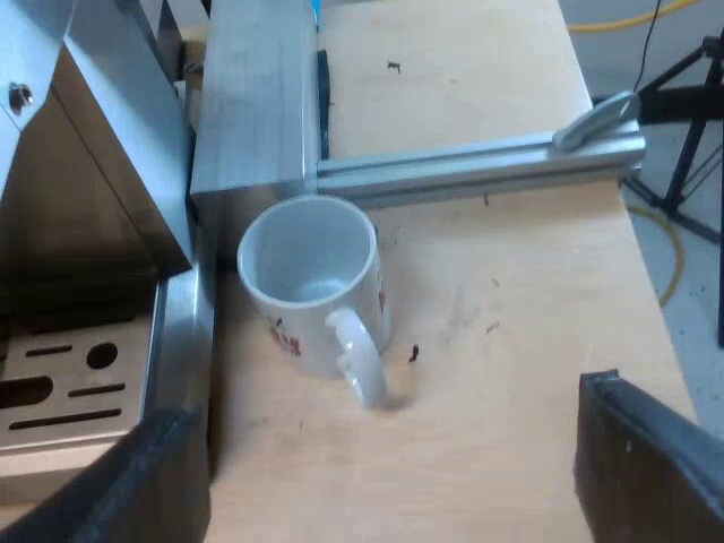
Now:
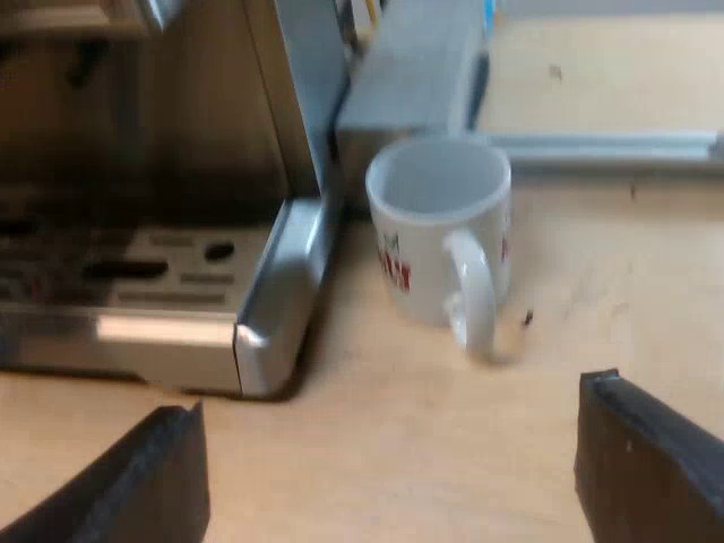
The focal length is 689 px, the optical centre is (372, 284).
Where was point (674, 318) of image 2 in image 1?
[540, 328]
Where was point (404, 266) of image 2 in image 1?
[292, 339]
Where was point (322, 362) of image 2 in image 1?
[231, 436]
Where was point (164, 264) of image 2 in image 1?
[48, 381]
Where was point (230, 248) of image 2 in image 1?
[112, 348]
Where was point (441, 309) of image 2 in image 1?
[334, 364]
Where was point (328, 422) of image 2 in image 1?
[250, 500]
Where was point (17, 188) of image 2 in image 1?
out of view
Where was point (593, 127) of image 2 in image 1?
[440, 127]
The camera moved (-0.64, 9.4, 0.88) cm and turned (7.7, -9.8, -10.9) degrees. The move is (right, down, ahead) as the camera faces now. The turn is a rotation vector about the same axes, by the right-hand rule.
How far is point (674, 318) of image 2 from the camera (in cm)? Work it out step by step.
In image 1: (540, 328)
Lens distortion: small
Without the rotation = (540, 328) rotated by (-7.7, 9.8, 10.9) degrees = (654, 473)
Shift in y = 473 - 318 = 155 px
Pixels from centre = 473 - 284 = 189 px
Depth = (focal length * move down - pixels from centre * move ahead) / shift = (689 * 9.4 - 189 * 0.88) / 155 = (6476.6 - 166.32) / 155 = 6310.28 / 155 = 40.7 cm
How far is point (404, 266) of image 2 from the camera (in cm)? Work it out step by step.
In image 1: (292, 339)
Lens distortion: small
Without the rotation = (292, 339) rotated by (-7.7, 9.8, 10.9) degrees = (391, 428)
Shift in y = 428 - 266 = 162 px
Pixels from centre = 428 - 284 = 144 px
Depth = (focal length * move down - pixels from centre * move ahead) / shift = (689 * 9.4 - 144 * 0.88) / 162 = (6476.6 - 126.72) / 162 = 6349.88 / 162 = 39.2 cm
